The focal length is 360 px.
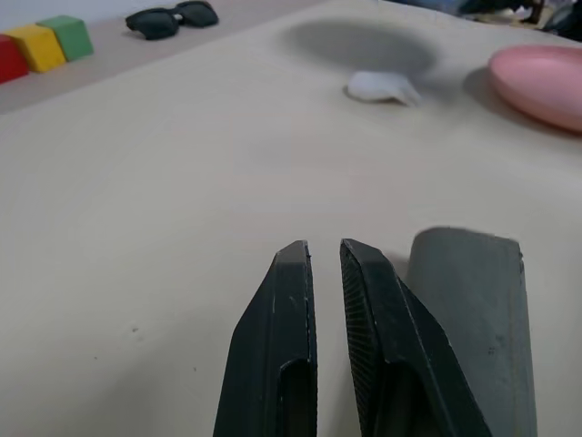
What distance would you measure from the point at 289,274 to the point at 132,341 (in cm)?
13.1

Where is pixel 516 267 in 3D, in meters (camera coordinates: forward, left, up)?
(0.172, -0.109, -0.023)

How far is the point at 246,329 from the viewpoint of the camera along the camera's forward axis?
0.066m

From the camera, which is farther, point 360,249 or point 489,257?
point 489,257

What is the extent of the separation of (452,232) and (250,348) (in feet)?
0.525

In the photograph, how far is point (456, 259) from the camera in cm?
17.8

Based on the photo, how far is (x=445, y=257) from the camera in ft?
0.592

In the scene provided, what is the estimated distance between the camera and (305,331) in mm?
63

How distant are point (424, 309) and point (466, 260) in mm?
125

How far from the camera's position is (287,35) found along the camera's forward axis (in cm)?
52.5

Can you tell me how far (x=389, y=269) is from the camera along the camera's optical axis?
0.251ft

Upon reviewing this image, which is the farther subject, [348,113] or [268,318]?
[348,113]

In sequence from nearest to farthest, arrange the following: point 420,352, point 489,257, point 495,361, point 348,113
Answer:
point 420,352
point 495,361
point 489,257
point 348,113

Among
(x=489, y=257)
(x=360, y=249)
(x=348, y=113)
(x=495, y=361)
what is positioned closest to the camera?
(x=360, y=249)

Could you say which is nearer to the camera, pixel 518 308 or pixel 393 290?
pixel 393 290

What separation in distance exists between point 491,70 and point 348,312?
1.302 ft

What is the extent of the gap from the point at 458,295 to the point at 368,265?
0.107 meters

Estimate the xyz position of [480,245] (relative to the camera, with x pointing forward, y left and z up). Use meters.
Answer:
(0.184, -0.097, -0.014)

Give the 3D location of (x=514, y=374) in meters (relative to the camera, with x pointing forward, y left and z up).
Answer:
(0.132, -0.083, -0.058)

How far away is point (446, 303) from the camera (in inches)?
6.28

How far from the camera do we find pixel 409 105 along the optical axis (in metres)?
0.362

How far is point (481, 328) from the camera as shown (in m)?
0.149
